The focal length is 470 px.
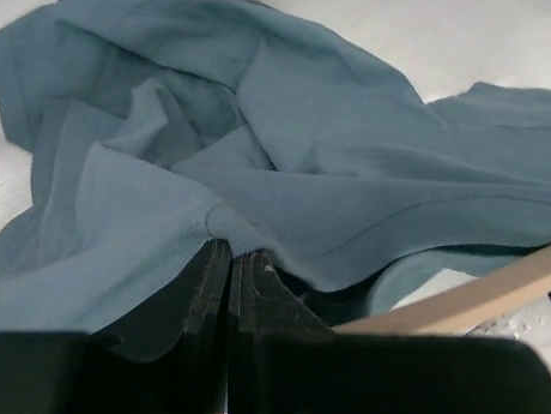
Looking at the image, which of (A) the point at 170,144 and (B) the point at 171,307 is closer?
(B) the point at 171,307

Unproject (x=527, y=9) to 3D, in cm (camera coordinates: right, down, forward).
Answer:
(28.2, -22.1, 53.0)

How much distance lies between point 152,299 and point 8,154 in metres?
0.391

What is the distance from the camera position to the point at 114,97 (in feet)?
1.384

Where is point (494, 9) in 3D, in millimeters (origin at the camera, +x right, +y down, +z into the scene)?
(240, -218, 520)

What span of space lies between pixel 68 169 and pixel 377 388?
0.417 meters

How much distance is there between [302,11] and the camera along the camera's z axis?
46.9cm

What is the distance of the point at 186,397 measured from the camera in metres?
0.073

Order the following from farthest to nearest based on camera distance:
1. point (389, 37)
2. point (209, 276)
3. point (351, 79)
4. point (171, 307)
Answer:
point (389, 37) > point (351, 79) > point (209, 276) > point (171, 307)

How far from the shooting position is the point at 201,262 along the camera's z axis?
119mm

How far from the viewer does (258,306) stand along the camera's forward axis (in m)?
0.091

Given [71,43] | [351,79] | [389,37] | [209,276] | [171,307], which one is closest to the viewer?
[171,307]

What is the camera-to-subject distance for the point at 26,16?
15.36 inches

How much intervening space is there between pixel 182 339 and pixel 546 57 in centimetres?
59.8

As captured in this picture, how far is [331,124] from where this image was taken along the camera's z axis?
441mm

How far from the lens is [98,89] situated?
418 millimetres

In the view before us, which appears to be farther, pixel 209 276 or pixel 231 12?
pixel 231 12

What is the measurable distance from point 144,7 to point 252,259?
355 mm

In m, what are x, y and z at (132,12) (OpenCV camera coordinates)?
(-0.126, -0.171, 0.400)

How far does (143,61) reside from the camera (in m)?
0.422

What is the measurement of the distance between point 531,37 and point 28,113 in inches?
21.09

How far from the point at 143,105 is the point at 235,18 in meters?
0.117

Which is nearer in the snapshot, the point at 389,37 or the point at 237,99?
the point at 237,99
